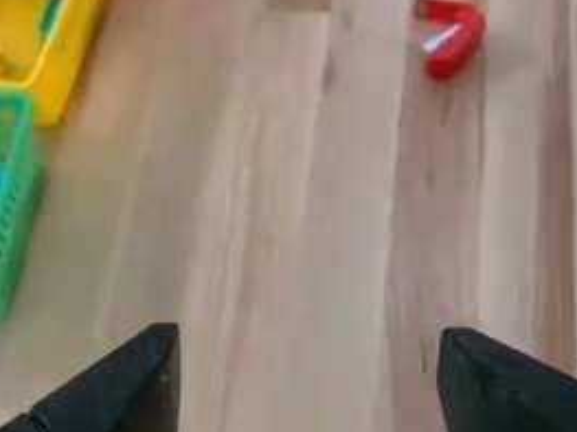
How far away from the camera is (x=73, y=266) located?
366 mm

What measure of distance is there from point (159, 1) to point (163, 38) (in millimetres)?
29

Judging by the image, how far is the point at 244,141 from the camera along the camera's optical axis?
390 millimetres

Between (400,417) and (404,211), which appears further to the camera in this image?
(404,211)

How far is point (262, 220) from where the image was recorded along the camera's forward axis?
0.369 metres

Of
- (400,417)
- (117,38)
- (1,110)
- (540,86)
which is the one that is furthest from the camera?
(117,38)

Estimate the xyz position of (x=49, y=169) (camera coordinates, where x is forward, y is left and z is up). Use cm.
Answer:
(39.2, 13.4, 2.6)

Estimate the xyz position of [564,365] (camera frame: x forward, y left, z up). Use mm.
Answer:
(328, -125, -68)

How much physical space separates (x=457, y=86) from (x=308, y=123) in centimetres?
8.3

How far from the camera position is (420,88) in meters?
0.396

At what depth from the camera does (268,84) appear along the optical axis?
1.326ft

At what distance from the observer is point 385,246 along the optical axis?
14.11 inches

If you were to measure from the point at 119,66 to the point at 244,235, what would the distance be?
135 mm

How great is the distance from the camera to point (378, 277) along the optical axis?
35.2cm

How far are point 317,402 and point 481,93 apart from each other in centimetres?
18.8

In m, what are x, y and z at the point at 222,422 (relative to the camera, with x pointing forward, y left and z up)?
(0.327, 0.031, -0.096)

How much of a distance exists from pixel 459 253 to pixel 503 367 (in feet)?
0.889

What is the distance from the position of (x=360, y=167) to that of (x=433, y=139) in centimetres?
4.1

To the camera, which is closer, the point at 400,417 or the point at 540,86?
the point at 400,417

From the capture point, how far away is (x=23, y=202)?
35.4 centimetres

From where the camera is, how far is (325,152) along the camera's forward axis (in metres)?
0.384

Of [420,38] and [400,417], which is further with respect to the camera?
[420,38]

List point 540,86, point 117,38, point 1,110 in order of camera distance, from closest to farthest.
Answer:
point 1,110, point 540,86, point 117,38
